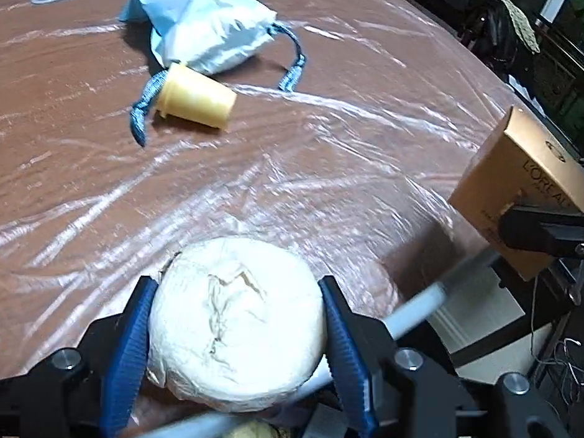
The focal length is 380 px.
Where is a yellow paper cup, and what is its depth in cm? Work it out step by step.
Position in the image: (199, 99)
Edges: (163, 86), (230, 112)
Size in pixels = √((230 - 163)² + (112 - 86)²) = 72 px
Actual size ≈ 4.1 cm
Distance from the camera = focal length · actual size / size in pixels = 380 · 4.1 / 72 = 21.6 cm
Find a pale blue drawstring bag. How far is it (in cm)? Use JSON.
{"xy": [205, 24], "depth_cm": 23.0}
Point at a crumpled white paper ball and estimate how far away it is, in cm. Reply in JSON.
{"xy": [236, 332], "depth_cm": 9.6}
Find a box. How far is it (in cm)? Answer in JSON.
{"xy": [525, 189], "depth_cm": 12.4}
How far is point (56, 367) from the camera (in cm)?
7.0
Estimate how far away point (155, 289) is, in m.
0.108
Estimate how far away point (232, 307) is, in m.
0.100
